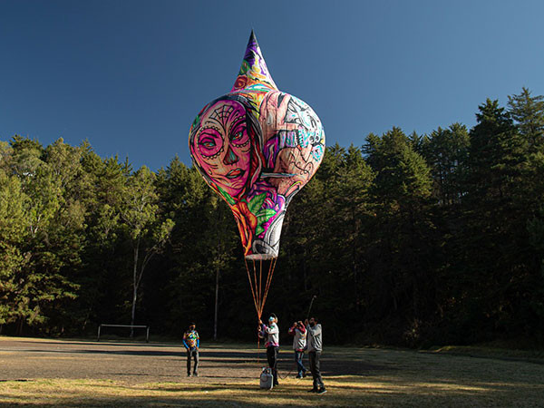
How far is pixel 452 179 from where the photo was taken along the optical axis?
129 feet

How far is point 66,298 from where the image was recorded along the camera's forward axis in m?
36.8

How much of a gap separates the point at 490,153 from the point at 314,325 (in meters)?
25.7

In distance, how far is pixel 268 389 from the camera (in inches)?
336

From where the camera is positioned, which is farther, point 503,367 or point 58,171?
point 58,171

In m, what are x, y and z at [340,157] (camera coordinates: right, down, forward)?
(7.76, -5.35, 49.05)

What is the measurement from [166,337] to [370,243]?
64.5 feet

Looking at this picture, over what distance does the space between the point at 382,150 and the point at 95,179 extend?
31478 mm

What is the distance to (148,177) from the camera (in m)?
42.3

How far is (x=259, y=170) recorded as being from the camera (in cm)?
1074

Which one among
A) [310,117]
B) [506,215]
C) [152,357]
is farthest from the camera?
[506,215]

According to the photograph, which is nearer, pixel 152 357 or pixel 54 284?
pixel 152 357

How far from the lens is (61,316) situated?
3613cm

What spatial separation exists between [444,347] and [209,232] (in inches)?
831

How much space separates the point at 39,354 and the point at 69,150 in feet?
114

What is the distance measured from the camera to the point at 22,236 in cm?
3504

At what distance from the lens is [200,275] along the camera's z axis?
3783 centimetres

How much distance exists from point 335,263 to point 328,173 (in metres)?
11.3

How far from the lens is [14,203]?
34.9 meters

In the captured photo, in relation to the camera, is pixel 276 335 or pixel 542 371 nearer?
pixel 276 335

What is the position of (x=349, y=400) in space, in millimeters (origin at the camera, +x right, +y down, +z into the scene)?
(1336, 3407, 7459)

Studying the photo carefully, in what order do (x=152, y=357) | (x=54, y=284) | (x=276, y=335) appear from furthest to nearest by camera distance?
1. (x=54, y=284)
2. (x=152, y=357)
3. (x=276, y=335)

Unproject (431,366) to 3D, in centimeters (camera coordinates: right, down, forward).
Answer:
(536, 551, 1471)
